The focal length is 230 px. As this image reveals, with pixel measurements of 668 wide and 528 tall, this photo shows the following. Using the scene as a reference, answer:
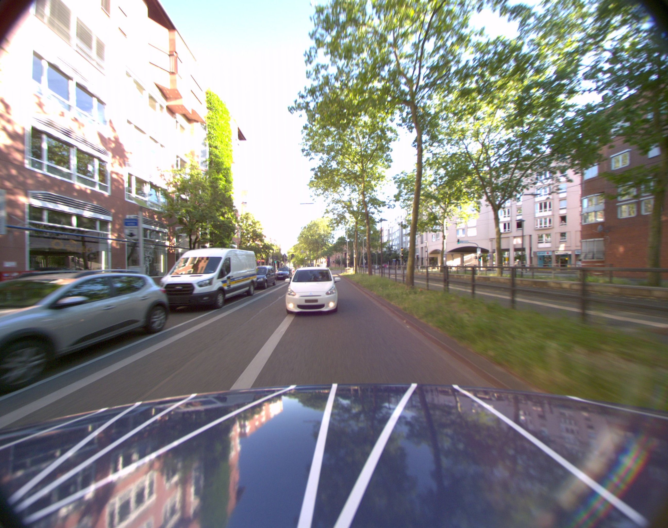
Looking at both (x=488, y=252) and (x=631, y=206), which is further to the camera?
(x=488, y=252)

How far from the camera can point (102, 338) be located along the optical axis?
172 inches

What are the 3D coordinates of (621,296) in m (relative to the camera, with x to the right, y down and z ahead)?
(12.19, 1.29, 10.00)

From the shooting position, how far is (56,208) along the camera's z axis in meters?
11.3

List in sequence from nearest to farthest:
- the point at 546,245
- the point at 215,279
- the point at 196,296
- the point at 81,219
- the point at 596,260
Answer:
1. the point at 196,296
2. the point at 215,279
3. the point at 81,219
4. the point at 596,260
5. the point at 546,245

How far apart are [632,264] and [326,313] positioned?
108ft

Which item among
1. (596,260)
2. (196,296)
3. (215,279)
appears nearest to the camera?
(196,296)

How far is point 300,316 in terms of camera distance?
7.62m

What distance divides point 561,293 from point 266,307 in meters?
14.0

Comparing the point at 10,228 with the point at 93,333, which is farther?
the point at 10,228

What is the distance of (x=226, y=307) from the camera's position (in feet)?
32.2

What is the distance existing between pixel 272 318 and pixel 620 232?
34738 millimetres

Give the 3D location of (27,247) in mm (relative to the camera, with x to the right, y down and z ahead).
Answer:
(-13542, -819, 10334)

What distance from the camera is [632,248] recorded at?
2252 centimetres

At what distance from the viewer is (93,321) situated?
4.16m

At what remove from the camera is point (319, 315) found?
693cm

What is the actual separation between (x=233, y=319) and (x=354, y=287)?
976 cm

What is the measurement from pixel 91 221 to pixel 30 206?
511cm

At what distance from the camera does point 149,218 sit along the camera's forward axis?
17427mm

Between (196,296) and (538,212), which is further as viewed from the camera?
(538,212)

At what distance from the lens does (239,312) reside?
859 centimetres

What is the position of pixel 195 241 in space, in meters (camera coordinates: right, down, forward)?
(-12.58, -2.27, 21.09)

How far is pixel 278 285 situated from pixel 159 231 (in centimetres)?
999
